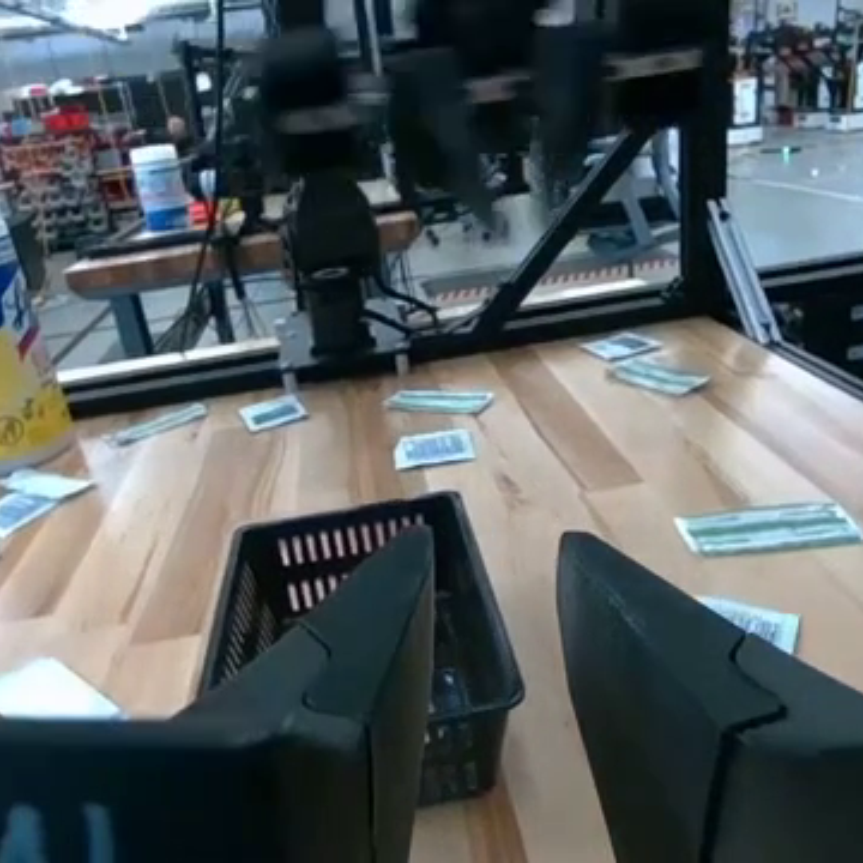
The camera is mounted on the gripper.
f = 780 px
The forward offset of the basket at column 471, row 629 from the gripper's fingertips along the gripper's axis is 18.8 cm.
